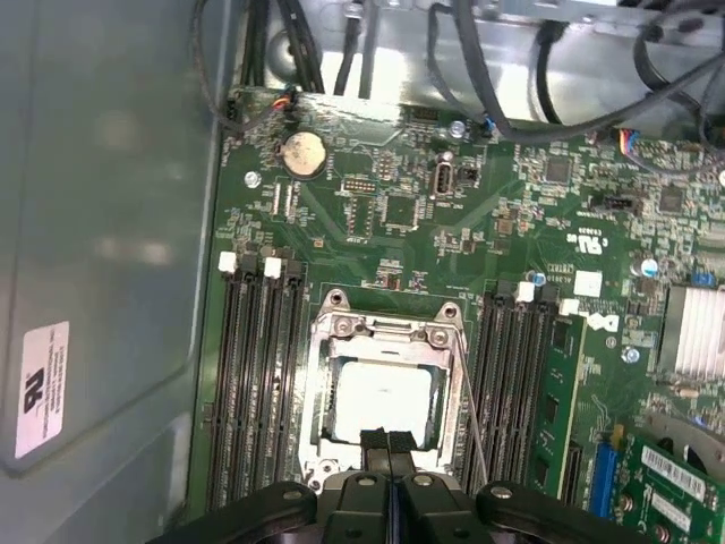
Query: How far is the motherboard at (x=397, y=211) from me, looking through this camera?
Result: Depth: 21.9 cm.
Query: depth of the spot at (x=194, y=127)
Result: Its depth is about 18.5 cm.
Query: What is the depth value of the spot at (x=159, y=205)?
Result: Roughly 16.2 cm.
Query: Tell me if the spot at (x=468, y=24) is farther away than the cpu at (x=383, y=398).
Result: no
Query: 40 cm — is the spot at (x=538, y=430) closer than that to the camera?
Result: yes
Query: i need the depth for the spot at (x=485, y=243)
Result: Roughly 22.1 cm.
